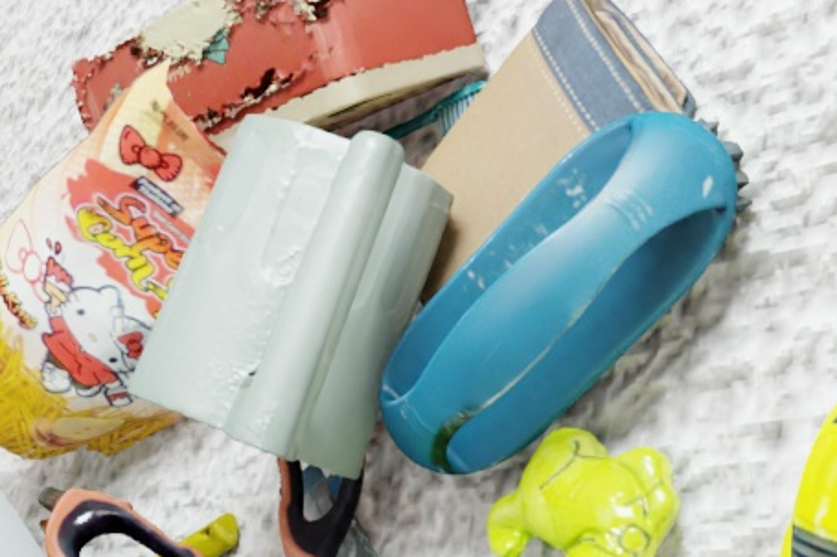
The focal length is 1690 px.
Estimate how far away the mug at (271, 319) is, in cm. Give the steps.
Edges: (371, 131), (257, 450)
Actual size across the view ≈ 11.1 cm
Apparent size = √((371 − 257)² + (450 − 131)²) = 339 px
Depth = focal length × actual size ÷ apparent size = 1690 × 11.1 ÷ 339 = 55.3 cm
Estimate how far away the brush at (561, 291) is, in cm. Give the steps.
Edges: (397, 448), (714, 134)
Actual size across the view ≈ 13.6 cm
Apparent size = √((714 − 397)² + (448 − 134)²) = 446 px
Depth = focal length × actual size ÷ apparent size = 1690 × 13.6 ÷ 446 = 51.5 cm
